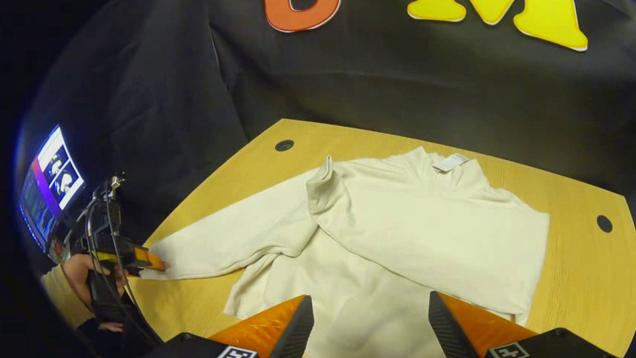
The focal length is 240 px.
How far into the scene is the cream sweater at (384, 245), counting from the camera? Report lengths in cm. 35.0cm.
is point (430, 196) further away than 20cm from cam Yes.
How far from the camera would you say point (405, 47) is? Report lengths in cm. 41.1cm.
